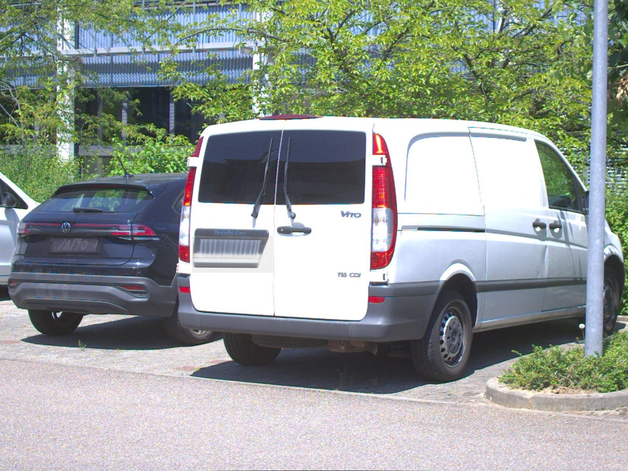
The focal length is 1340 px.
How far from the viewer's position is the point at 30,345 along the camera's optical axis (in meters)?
12.0

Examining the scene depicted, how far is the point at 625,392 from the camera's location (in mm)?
8590

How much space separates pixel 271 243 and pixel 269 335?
0.64 meters

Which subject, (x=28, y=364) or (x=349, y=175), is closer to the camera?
(x=349, y=175)

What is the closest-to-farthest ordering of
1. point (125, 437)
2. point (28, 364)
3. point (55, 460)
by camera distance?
point (55, 460) → point (125, 437) → point (28, 364)

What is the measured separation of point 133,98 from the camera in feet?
90.5

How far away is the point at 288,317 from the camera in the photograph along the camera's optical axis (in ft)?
30.3

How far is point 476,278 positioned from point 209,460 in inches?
121

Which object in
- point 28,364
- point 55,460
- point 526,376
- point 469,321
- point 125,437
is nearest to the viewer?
point 55,460

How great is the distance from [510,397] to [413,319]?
840 mm

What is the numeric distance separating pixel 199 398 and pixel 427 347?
160cm

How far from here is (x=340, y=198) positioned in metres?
8.92

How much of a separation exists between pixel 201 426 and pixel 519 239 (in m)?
3.31

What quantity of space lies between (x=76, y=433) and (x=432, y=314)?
2.56 metres

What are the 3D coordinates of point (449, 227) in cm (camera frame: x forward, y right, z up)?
(935, 94, 6)

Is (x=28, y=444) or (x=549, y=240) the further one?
(x=549, y=240)

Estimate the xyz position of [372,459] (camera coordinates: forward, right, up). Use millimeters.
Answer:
(7353, 321, -1214)

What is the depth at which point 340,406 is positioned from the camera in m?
8.88

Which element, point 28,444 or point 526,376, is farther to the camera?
point 526,376

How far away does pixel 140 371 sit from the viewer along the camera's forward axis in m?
10.4

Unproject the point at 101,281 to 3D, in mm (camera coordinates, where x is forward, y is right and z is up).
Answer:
(11255, -1778, -382)

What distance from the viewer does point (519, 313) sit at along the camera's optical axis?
34.1ft

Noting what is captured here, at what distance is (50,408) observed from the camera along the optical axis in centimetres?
888
